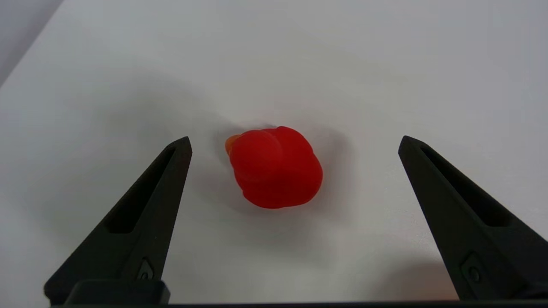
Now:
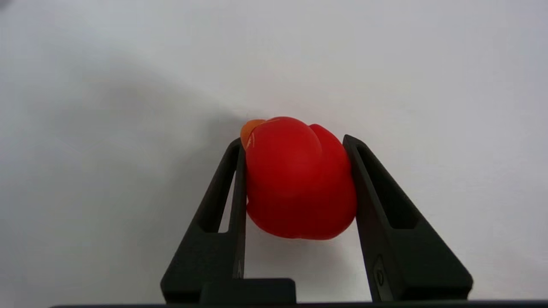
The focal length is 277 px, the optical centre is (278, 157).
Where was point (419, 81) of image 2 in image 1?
[368, 69]
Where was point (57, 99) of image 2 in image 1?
[80, 113]
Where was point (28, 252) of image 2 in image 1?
[72, 228]
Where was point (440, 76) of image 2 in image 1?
[387, 62]
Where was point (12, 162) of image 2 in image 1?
[54, 164]
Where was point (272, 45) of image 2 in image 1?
[241, 50]
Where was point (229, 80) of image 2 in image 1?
[208, 84]
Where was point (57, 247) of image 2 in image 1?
[90, 224]
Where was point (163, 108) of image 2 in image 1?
[158, 112]
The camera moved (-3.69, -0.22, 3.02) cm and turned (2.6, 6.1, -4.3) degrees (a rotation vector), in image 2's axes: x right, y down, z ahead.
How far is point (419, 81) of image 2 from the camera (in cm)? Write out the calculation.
Same point in image 1: (368, 69)
Lens distortion: small
Without the rotation = (368, 69) rotated by (-2.6, -6.1, 4.3) degrees = (341, 91)
Parallax in x = 341 − 419 = -78 px
Pixels from centre = 341 − 278 = 63 px
Depth = (focal length × move right − pixels from centre × move ahead) / parallax = (277 × (-3.69) − 63 × 3.02) / (-78) = (-1022.13 − 190.26) / (-78) = -1212.39 / (-78) = 15.5 cm
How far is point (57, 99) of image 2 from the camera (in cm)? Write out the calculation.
Same point in image 1: (80, 113)
Lens distortion: small
Without the rotation = (80, 113) rotated by (-2.6, -6.1, 4.3) degrees = (37, 106)
Parallax in x = 37 − 57 = -20 px
Pixels from centre = 37 − 278 = -241 px
Depth = (focal length × move right − pixels from centre × move ahead) / parallax = (277 × (-3.69) − (-241) × 3.02) / (-20) = (-1022.13 − (-727.82)) / (-20) = -294.31 / (-20) = 14.7 cm
